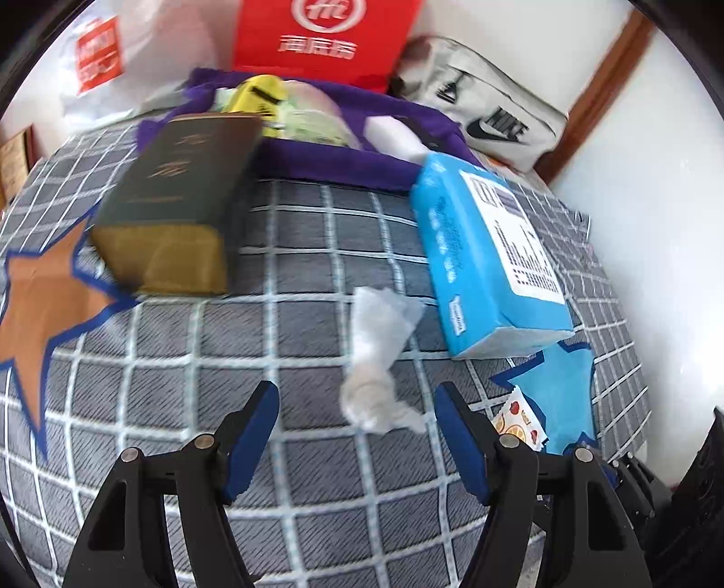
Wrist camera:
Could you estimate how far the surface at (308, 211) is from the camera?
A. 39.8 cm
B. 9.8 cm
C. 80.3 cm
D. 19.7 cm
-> D. 19.7 cm
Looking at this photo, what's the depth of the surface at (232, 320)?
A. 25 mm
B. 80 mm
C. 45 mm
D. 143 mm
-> D. 143 mm
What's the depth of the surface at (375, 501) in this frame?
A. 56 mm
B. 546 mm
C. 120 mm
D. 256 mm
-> C. 120 mm
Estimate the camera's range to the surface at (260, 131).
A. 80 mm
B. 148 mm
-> B. 148 mm
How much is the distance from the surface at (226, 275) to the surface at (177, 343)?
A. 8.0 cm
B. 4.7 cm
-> B. 4.7 cm
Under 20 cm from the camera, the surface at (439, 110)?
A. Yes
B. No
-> B. No
